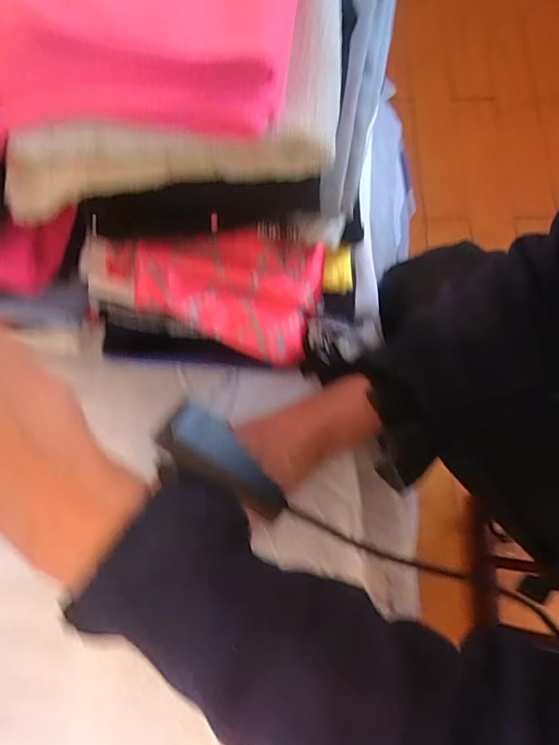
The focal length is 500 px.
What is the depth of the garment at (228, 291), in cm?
32.6
